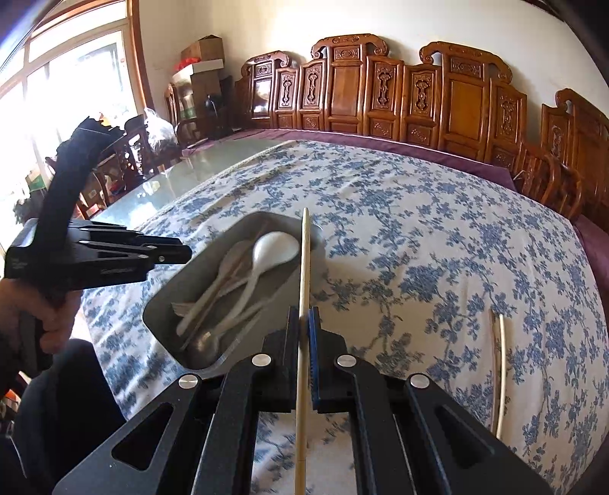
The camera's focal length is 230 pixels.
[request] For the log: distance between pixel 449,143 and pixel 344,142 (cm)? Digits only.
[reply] 56.8
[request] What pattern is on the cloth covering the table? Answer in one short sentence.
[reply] It has a blue floral pattern on a pale background.
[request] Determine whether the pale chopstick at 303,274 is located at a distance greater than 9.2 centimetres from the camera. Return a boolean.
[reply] true
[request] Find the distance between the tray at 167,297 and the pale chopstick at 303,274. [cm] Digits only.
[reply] 17.9
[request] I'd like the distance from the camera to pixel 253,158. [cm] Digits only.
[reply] 64.8
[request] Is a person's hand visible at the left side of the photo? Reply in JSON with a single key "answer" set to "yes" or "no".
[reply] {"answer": "yes"}
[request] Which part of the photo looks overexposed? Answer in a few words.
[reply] The window at upper left
